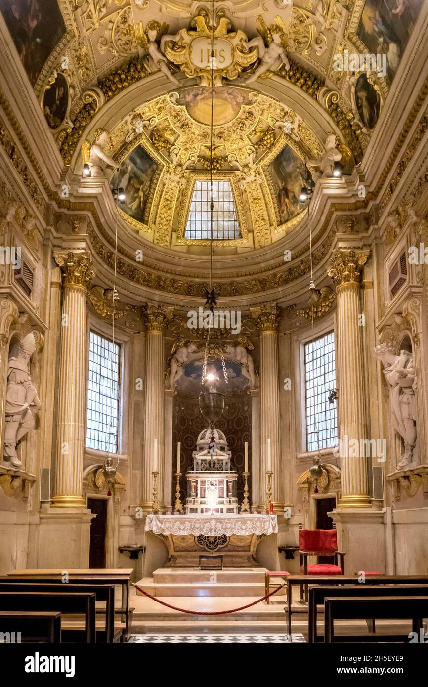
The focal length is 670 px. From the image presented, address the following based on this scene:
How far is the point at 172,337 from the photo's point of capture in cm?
1833

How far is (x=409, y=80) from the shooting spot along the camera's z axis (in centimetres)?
1104

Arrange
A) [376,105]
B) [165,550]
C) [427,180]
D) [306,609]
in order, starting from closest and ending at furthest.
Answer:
[306,609] → [427,180] → [376,105] → [165,550]

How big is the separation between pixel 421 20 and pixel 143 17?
646cm

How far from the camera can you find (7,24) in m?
11.0

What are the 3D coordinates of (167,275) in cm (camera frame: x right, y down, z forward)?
(-124, -183, 1811)

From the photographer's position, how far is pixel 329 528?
1564 cm

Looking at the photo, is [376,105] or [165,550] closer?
[376,105]

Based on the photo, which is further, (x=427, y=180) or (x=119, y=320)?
(x=119, y=320)

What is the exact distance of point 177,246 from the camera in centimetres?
1905

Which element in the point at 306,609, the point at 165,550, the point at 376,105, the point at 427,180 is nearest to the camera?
the point at 306,609

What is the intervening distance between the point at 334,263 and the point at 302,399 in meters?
4.17

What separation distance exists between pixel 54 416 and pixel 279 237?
810 cm

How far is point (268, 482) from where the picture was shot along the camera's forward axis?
644 inches

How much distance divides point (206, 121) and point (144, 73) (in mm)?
2354

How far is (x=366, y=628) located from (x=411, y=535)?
2.55 meters

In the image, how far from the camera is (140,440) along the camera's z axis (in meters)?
17.2

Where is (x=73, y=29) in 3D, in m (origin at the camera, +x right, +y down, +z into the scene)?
(-2.79, -6.26, 13.42)

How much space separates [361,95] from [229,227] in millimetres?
6313

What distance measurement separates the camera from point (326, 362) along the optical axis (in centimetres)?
1669

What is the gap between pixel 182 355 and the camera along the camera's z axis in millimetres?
18109

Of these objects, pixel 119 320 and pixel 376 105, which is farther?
pixel 119 320

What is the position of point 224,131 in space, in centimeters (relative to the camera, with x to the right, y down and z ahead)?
(28, -551, 1752)
